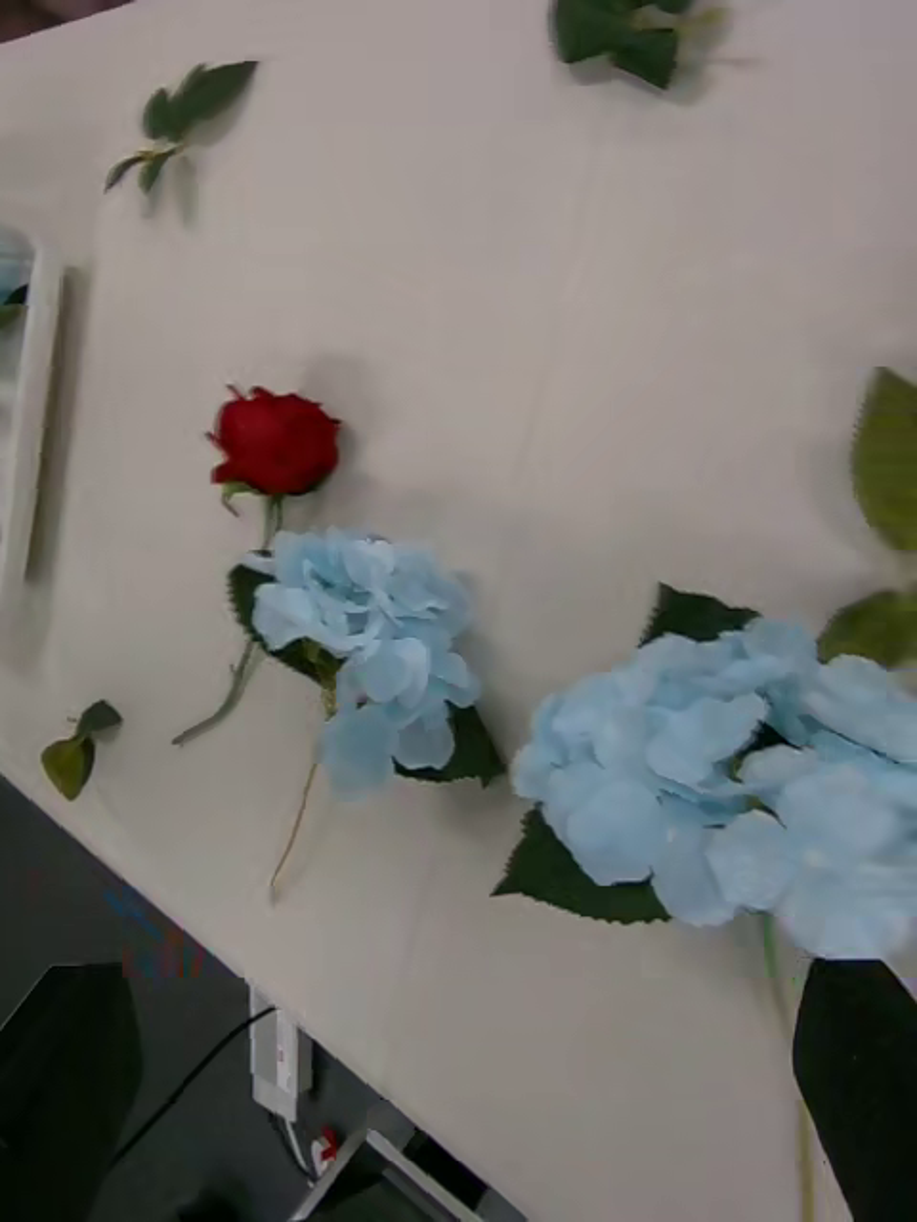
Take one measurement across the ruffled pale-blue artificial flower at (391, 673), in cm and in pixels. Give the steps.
Physical size ≈ 14.6 cm
Edge pixels: (323, 534), (439, 769)
Size in the image = √((439 - 323)² + (769 - 534)²) = 262 px
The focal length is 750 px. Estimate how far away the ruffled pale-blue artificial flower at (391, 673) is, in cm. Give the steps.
Depth = focal length × physical size / size in the image = 750 × 14.6 / 262 = 41.8 cm
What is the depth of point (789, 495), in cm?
33.6
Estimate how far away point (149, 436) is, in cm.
61.6
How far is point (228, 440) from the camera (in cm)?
46.1
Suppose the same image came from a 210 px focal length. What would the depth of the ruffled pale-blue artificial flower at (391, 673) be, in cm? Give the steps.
Depth = focal length × physical size / size in the image = 210 × 14.6 / 262 = 11.7 cm
